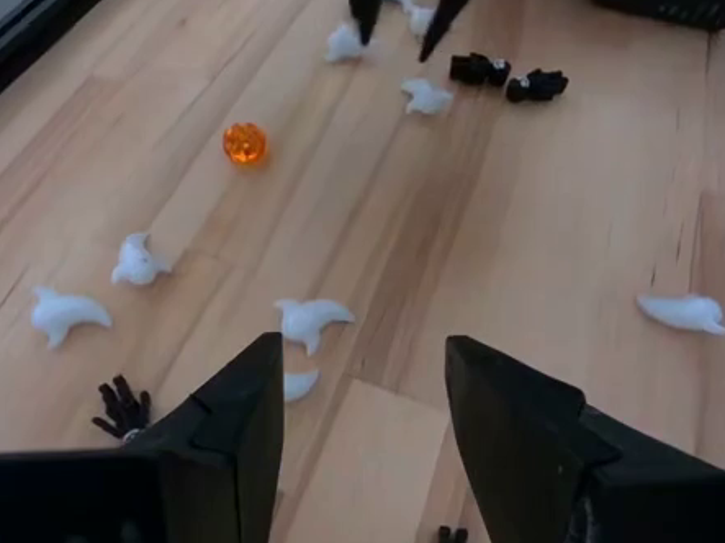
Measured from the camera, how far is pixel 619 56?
1.108 ft

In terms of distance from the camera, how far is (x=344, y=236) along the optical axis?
0.256 metres

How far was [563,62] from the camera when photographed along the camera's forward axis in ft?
1.088

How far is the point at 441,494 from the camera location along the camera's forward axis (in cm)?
19.7

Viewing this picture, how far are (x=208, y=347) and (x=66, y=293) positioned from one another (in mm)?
72

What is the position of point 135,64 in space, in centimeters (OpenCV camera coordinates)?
(-13.9, -12.6, 31.5)

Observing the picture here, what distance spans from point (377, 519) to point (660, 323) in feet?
0.496

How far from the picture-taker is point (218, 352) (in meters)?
0.221

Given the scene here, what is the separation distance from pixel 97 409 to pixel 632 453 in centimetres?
20.0

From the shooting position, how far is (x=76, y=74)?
0.309m

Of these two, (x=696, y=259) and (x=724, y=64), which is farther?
(x=724, y=64)

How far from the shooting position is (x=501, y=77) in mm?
314

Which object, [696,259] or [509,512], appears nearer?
[509,512]

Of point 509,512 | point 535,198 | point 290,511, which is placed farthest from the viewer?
point 535,198

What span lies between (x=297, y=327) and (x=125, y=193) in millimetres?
119

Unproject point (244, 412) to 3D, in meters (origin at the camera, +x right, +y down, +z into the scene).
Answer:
(-0.016, 0.019, 0.069)

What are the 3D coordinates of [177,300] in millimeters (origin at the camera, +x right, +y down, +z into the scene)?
(-83, 13, 233)

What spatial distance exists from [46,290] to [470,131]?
22.9 centimetres

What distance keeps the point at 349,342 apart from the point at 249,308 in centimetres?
4.7

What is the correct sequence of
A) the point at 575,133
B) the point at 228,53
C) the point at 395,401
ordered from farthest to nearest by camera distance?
the point at 228,53 > the point at 575,133 > the point at 395,401

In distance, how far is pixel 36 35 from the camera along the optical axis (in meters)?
0.311

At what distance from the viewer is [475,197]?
0.272 metres

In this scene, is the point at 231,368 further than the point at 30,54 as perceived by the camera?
No
